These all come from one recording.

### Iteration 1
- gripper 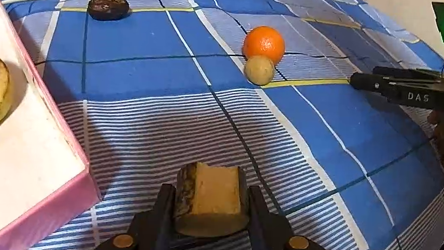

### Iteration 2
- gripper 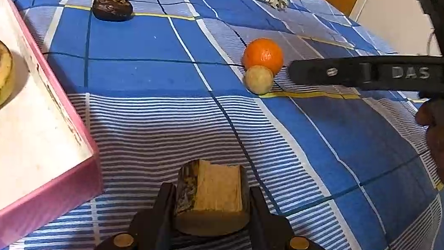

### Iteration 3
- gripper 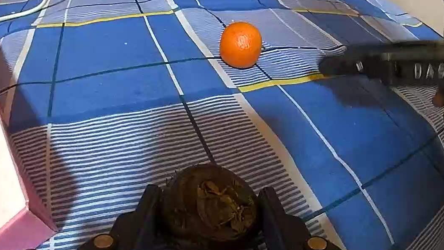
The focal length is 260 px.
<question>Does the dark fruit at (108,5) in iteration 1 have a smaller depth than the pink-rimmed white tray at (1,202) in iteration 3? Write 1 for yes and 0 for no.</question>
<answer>0</answer>
